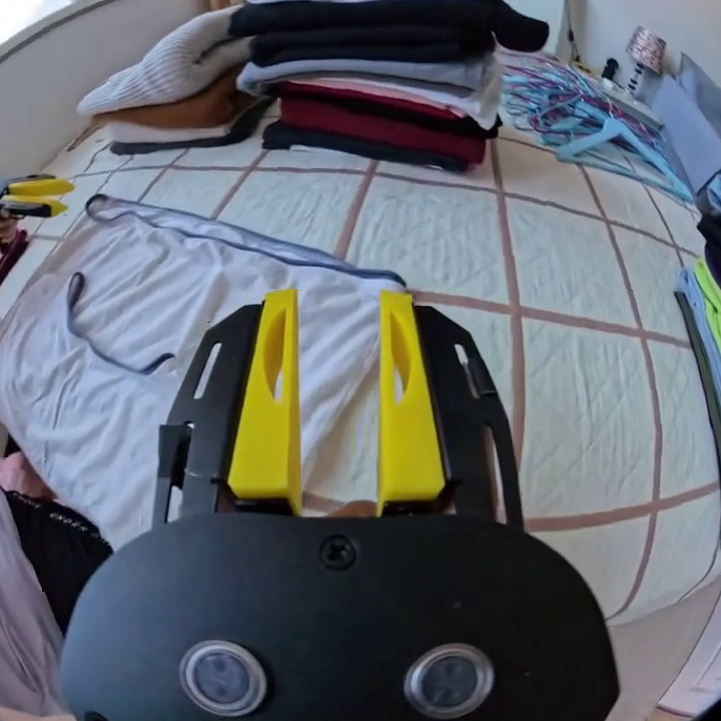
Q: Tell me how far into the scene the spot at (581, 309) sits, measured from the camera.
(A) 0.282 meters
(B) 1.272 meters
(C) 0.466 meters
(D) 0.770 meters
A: A
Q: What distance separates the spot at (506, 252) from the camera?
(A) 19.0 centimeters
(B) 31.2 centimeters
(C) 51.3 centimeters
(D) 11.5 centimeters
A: B
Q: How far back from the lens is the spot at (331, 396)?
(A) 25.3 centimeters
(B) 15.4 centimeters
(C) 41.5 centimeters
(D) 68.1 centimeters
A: A
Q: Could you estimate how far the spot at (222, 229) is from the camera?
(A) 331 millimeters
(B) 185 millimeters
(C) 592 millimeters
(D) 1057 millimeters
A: A
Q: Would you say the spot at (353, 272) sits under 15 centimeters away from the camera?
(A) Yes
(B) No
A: B
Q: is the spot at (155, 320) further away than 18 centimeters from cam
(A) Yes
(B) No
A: A
